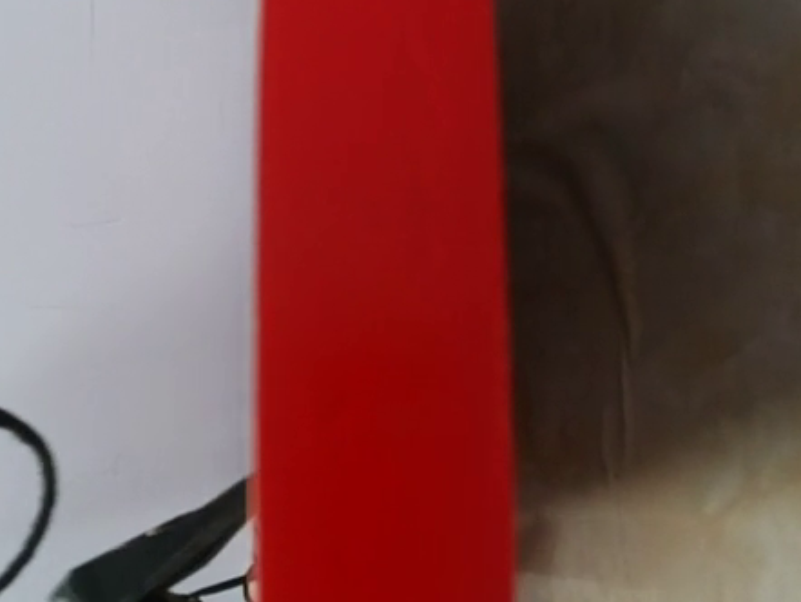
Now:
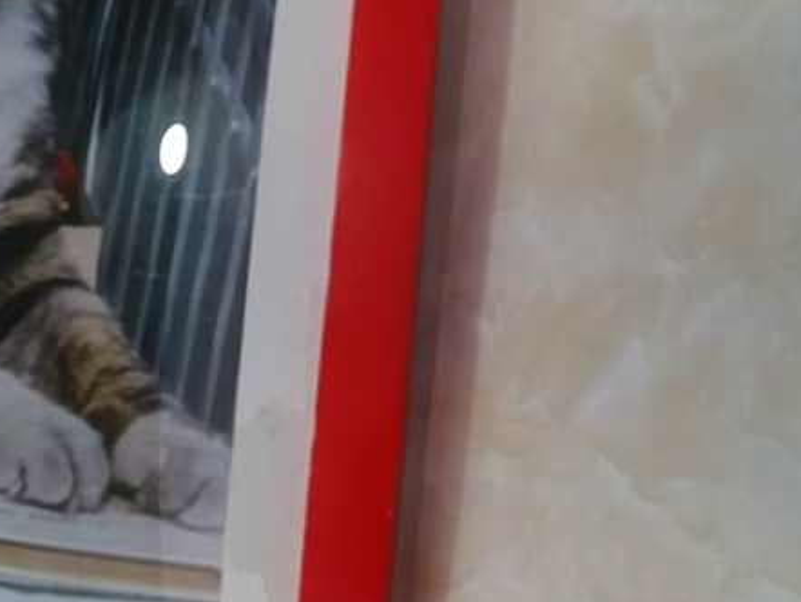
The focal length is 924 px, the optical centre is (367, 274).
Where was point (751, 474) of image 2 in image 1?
out of view
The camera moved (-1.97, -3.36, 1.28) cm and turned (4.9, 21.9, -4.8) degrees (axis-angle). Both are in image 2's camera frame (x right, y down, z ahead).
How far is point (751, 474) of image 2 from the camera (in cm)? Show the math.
Match in image 1: out of view, so can't triangulate
Estimated depth ≈ 16.0 cm
